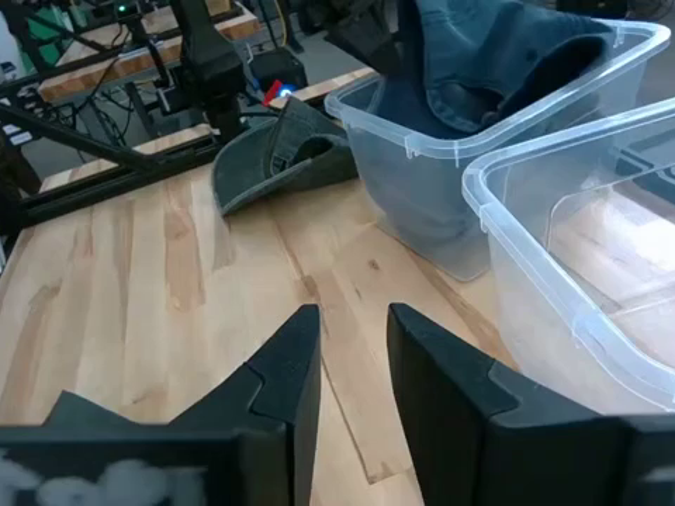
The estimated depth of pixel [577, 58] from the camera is 0.363 metres.
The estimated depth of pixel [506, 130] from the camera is 0.319 metres.
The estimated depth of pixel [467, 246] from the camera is 0.412 metres.
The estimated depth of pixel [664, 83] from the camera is 2.455 metres.
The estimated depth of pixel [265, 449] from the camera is 0.044 metres.
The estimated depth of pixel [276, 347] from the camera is 0.080 metres.
